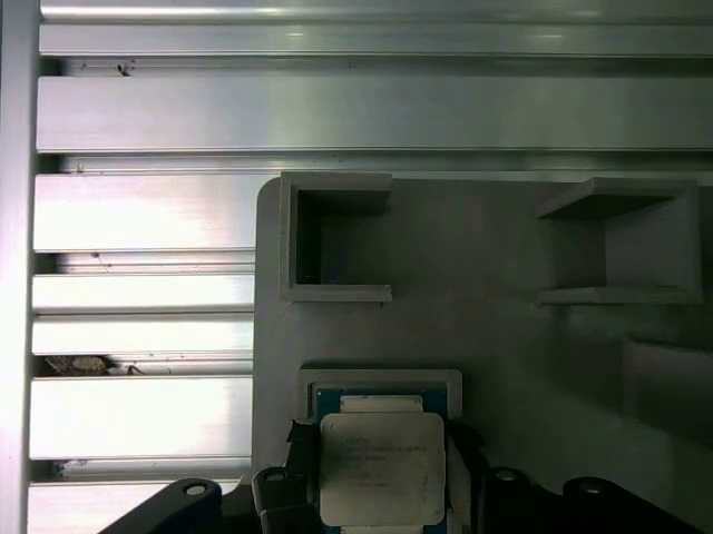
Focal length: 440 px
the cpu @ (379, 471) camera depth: 15cm
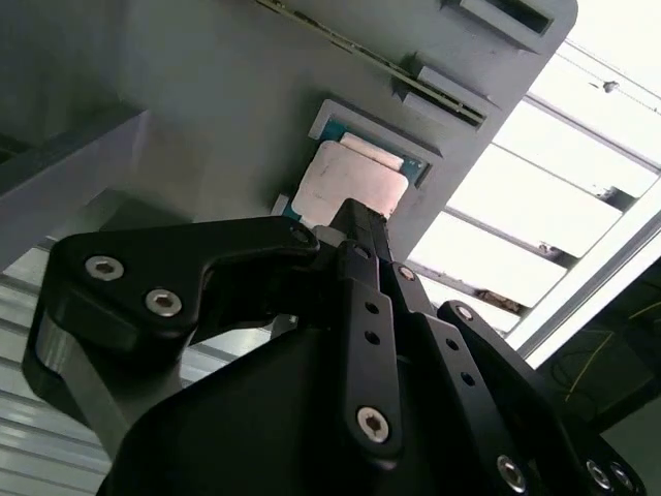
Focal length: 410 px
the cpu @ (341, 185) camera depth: 18cm
